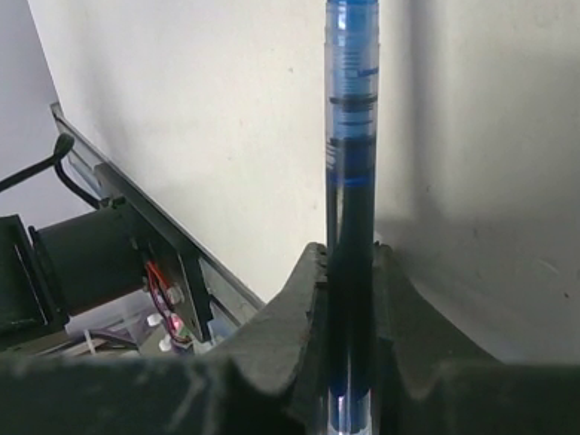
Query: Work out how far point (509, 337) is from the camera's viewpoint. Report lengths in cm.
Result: About 11.7 centimeters
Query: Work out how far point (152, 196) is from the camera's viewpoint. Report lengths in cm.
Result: About 37.3 centimeters
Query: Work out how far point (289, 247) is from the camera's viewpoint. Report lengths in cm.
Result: About 20.4 centimeters
